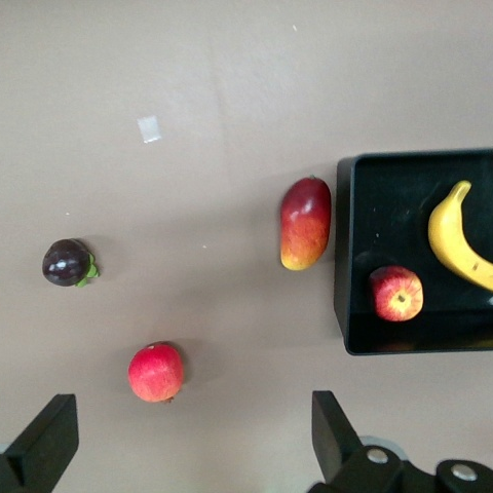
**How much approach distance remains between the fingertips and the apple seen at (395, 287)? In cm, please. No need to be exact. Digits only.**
35

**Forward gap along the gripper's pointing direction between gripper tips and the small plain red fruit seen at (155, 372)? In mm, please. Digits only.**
364

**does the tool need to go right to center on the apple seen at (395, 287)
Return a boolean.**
True

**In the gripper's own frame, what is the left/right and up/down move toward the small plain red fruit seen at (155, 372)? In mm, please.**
left: 80; down: 135

